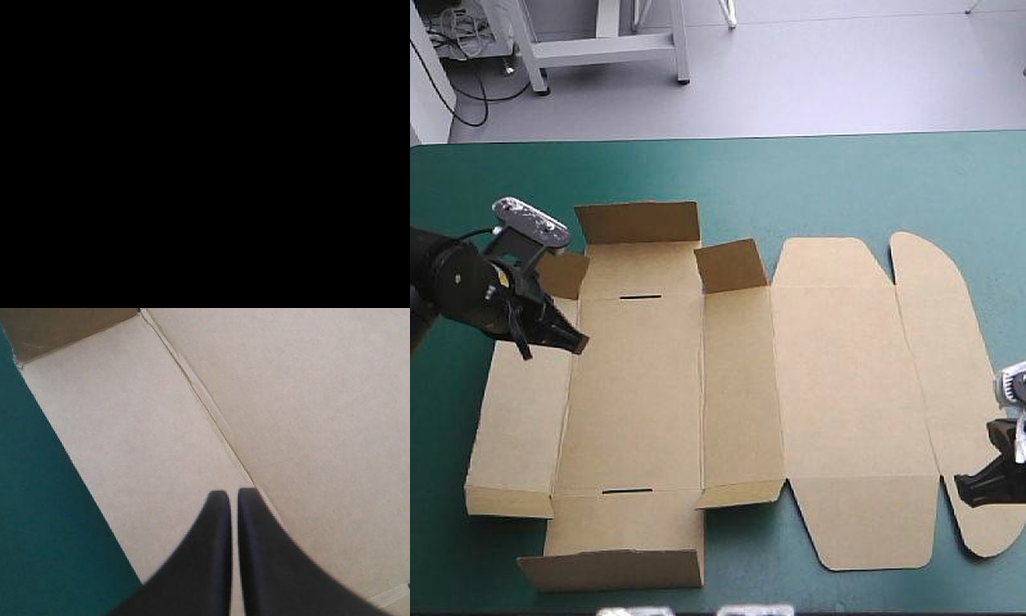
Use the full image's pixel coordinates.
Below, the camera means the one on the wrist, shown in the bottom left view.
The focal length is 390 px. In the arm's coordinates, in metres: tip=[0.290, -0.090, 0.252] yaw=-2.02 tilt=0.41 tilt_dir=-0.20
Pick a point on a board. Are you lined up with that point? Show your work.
Board: at (335, 402)
Where the gripper would land: (256, 464)
Error right in the image ≈ 0.060 m
Error up in the image ≈ 0.044 m
Image right, in the arm's axes = (cos(yaw), sin(yaw)) = (cos(-2.02), sin(-2.02)) = (-0.434, -0.901)
Image up, in the arm's axes = (-sin(yaw), cos(yaw)) = (0.901, -0.434)
Move = error right × image right + error up × image up = 0.060 × (-0.434, -0.901) + 0.044 × (0.901, -0.434) = (0.014, -0.073) m
Goal = tip + move = (0.290, -0.090) + (0.014, -0.073) = (0.304, -0.163) m
Distance to move = √(0.014² + (-0.073)²) = 0.074 m
Lined up (within 0.02 m)? 0.074 ≥ 0.02, so no
